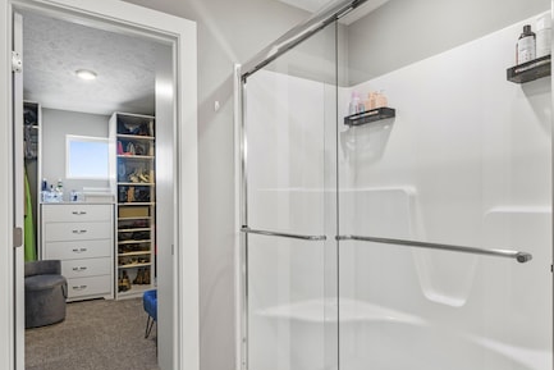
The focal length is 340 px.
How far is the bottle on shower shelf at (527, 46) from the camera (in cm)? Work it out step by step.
Edge pixels: (526, 24), (525, 62)
Physical size ≈ 16.1 cm
Apparent size = √((526 - 525)² + (62 - 24)²) = 38 px
Depth = focal length · physical size / apparent size = 340 · 16.1 / 38 = 144.1 cm
